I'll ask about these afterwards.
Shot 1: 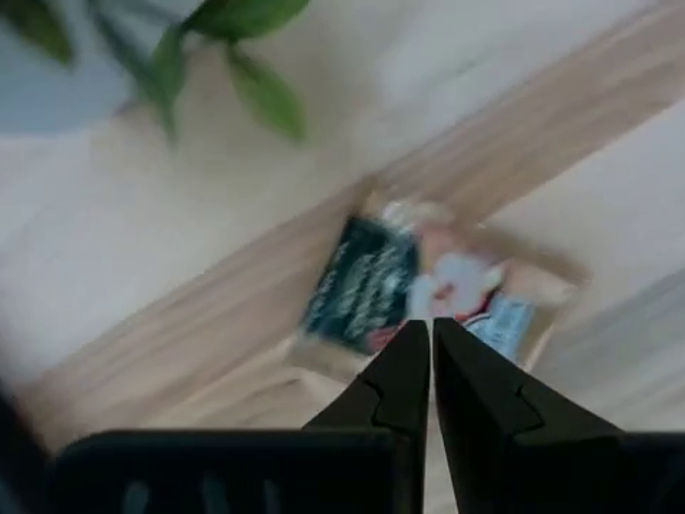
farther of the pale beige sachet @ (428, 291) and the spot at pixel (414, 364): The pale beige sachet @ (428, 291)
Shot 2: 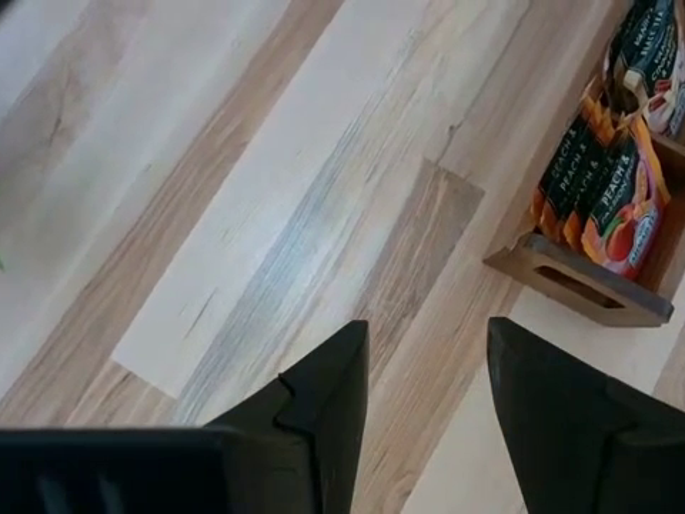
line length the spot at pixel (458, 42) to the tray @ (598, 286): 16.9 cm
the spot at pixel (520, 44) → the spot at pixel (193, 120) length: 19.7 cm
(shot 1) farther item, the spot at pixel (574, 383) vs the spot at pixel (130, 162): The spot at pixel (130, 162)
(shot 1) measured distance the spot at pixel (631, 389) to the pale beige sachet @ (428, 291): 7.0 cm
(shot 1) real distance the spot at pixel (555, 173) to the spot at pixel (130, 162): 13.5 cm
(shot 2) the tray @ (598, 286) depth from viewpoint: 18.3 cm
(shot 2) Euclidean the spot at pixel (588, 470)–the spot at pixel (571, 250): 14.0 cm
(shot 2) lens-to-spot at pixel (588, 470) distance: 6.0 cm
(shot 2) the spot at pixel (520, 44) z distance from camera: 26.6 cm
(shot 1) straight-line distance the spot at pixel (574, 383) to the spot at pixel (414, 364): 8.8 cm
